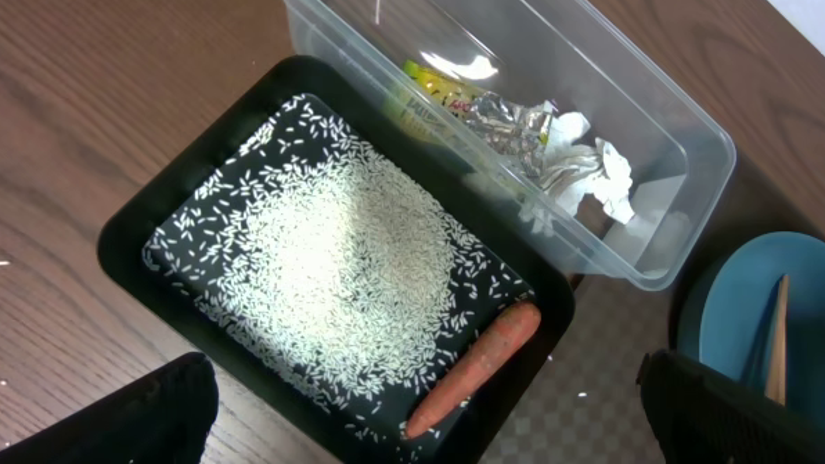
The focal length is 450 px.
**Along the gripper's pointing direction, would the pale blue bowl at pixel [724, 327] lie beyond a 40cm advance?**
nope

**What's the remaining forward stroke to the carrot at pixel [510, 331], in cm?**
18.2cm

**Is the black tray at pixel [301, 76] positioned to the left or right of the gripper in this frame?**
left

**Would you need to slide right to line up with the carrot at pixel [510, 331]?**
yep

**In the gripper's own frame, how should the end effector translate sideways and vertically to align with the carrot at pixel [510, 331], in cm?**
right 6.1cm / down 14.4cm

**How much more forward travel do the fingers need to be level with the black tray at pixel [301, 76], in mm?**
262mm

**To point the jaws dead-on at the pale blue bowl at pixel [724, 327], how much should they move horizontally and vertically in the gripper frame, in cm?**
right 26.4cm / down 19.0cm

